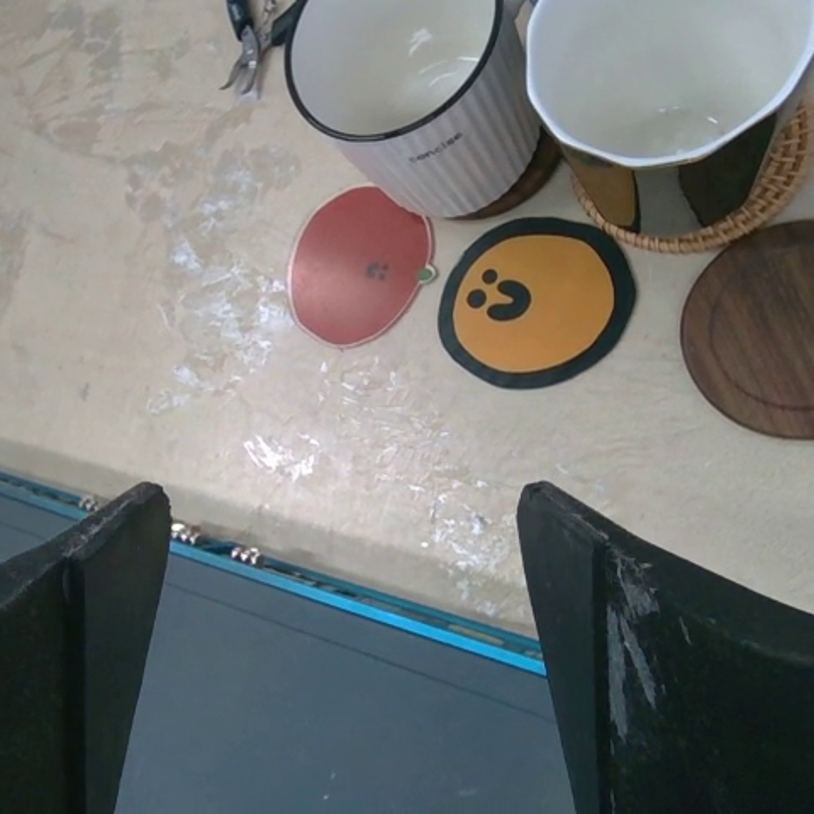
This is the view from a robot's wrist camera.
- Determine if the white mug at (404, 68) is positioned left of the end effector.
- no
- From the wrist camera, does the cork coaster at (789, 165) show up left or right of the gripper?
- right
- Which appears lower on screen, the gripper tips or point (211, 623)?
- point (211, 623)
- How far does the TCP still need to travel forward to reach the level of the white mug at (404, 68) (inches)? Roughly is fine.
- around 9in
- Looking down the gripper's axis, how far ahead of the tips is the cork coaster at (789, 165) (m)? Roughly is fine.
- around 0.19m
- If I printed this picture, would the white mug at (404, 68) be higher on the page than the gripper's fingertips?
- yes
